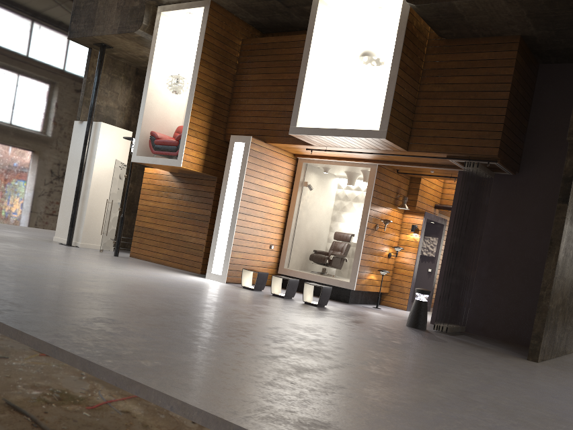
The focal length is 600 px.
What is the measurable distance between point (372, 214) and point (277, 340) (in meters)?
6.78

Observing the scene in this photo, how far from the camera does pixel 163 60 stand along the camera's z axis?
13670mm

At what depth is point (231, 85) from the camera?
13470 mm

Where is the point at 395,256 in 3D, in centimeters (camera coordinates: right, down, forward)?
(246, 93, 1357)

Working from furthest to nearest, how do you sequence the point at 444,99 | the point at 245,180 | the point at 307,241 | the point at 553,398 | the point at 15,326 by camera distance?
the point at 307,241 → the point at 245,180 → the point at 444,99 → the point at 553,398 → the point at 15,326

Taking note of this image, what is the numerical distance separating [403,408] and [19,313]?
349 cm

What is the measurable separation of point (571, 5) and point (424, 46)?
2.67 m

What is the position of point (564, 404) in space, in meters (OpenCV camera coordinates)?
(2.72, 1.85, 5.82)

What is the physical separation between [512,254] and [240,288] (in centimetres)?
514

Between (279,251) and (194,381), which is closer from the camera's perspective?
(194,381)

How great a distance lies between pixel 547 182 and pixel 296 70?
5.35m

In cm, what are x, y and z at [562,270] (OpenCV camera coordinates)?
(415, 85, 908)

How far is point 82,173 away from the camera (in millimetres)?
14837

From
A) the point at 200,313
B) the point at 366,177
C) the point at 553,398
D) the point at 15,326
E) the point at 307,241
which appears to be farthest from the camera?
the point at 307,241

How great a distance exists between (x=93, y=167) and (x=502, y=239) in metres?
9.79

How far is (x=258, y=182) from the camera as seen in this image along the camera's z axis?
12756 millimetres

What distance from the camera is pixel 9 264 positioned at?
884cm

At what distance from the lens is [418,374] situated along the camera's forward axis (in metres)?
5.95

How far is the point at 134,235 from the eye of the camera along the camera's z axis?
48.4 ft

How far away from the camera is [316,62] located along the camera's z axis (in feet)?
37.7

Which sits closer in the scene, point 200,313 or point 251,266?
point 200,313

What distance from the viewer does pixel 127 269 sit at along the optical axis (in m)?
11.4

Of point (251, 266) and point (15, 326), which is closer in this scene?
point (15, 326)
